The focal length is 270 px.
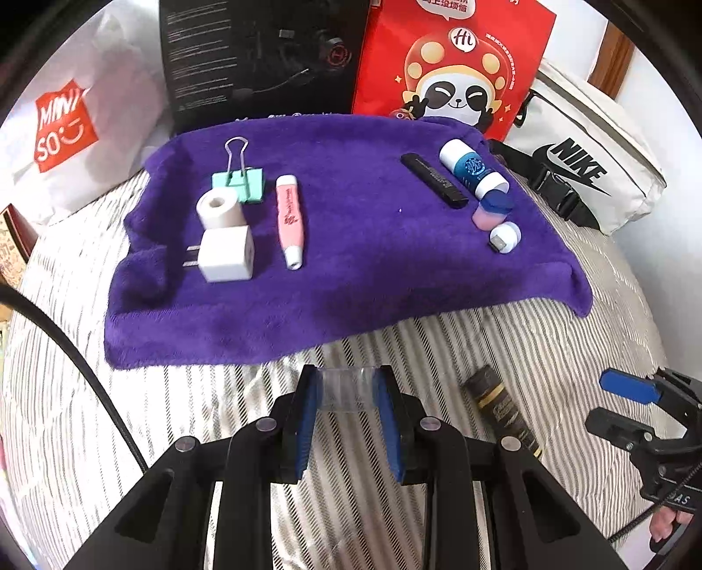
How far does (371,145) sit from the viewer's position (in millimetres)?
245

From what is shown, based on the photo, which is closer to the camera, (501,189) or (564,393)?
(564,393)

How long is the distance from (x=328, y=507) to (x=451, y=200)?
24.4 centimetres

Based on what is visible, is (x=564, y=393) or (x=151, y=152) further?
(x=151, y=152)

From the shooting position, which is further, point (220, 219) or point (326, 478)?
point (220, 219)

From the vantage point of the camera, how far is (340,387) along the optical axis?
0.360ft

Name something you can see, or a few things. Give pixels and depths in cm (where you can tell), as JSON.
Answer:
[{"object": "purple towel", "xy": [360, 281]}, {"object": "striped bed cover", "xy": [461, 342], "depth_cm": 16.3}]

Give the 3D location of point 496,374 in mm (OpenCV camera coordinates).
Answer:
(94, 44, 146)

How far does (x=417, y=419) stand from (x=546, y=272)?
15.9 centimetres

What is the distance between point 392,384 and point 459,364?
0.246 ft

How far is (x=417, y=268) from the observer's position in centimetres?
18.0

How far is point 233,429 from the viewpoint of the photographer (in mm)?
123

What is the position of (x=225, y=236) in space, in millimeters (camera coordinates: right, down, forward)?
(-71, -40, 143)

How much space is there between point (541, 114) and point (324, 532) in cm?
50.2

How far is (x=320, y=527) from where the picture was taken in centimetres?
10.3

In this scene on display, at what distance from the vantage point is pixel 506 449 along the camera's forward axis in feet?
0.202

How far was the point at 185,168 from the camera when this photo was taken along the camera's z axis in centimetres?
18.9

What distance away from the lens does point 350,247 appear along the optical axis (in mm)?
182
